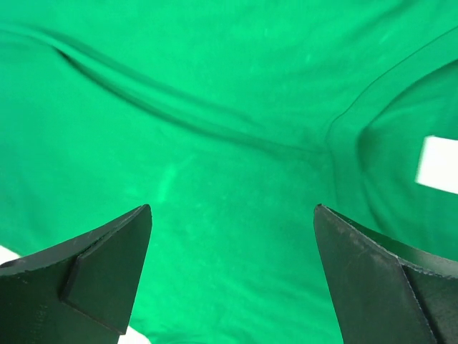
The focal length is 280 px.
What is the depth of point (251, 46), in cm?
22.7
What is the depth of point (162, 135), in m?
0.271
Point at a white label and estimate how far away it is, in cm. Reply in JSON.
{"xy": [438, 168], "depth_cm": 17.8}
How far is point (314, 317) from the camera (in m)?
0.220
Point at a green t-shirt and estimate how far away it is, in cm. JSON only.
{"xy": [234, 115], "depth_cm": 23.8}
